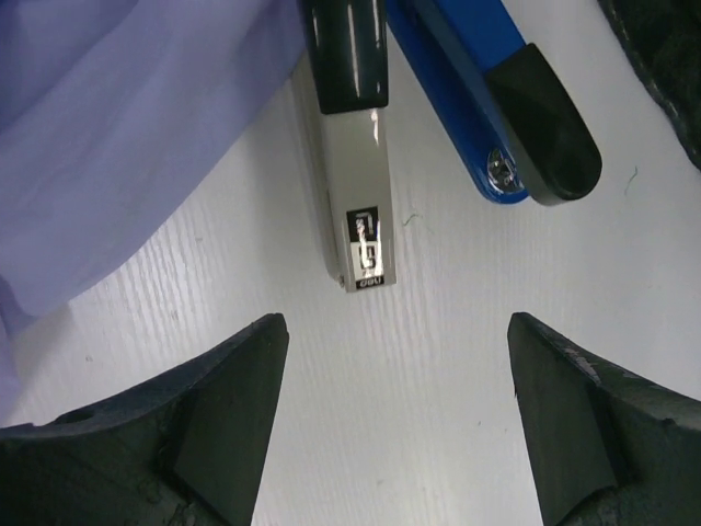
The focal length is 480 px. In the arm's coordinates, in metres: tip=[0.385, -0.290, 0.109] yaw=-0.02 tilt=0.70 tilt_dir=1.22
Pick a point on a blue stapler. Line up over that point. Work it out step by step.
Blue stapler: at (506, 110)
Spot straight below the gripper: (360, 275)
Error right in the image ≈ 0.056 m
Error up in the image ≈ 0.069 m
Image right, in the arm's axes = (cos(yaw), sin(yaw)) = (cos(-0.02), sin(-0.02)) = (1.000, -0.020)
Image up, in the arm's axes = (-sin(yaw), cos(yaw)) = (0.020, 1.000)
Move = error right × image right + error up × image up = 0.056 × (1.000, -0.020) + 0.069 × (0.020, 1.000) = (0.057, 0.068) m
Target = tip + move = (0.385, -0.290) + (0.057, 0.068) = (0.442, -0.222) m
Distance to move = √(0.057² + 0.068²) = 0.089 m
Lined up already (within 0.02 m)? 0.089 ≥ 0.02, so no
